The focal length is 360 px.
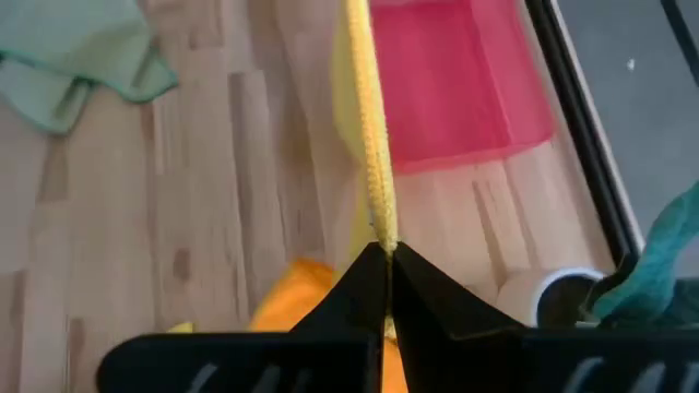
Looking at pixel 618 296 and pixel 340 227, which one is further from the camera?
pixel 340 227

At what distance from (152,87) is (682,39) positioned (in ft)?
5.870

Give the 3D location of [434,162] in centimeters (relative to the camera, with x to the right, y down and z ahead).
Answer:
(8.9, -4.2, 41.7)

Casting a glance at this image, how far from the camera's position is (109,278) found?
36.5 cm

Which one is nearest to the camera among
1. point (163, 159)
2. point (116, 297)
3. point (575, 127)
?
point (116, 297)

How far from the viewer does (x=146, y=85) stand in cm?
41.1

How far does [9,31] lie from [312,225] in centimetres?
36.1

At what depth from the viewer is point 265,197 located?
0.397 meters

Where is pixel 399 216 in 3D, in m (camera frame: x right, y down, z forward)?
(0.047, 0.021, 0.402)

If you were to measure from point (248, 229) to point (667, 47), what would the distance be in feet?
5.722

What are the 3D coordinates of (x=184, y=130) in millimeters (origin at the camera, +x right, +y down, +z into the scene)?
(-202, -78, 408)

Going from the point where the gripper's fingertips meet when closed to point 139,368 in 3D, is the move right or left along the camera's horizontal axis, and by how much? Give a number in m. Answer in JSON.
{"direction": "left", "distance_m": 0.033}

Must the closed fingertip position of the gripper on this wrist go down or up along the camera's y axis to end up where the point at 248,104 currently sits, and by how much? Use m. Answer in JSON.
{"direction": "up", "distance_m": 0.130}

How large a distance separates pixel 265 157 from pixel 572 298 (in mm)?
345

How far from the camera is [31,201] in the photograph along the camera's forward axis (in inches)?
14.84

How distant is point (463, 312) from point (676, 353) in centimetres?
3.1

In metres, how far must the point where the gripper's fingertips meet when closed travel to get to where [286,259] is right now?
0.291

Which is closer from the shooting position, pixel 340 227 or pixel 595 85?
pixel 340 227

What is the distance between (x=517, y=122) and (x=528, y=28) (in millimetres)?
139

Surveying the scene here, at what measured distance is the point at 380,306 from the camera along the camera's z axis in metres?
0.067

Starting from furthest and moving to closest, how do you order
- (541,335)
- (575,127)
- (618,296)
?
(575,127)
(618,296)
(541,335)

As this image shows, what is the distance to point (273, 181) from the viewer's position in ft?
1.317

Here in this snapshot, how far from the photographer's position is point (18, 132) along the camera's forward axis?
1.289 ft

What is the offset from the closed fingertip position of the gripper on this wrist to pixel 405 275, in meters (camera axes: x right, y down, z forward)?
(0.000, -0.001, -0.028)

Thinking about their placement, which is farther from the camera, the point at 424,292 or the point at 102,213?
the point at 102,213

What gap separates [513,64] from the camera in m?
0.456

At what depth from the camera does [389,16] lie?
0.463 m
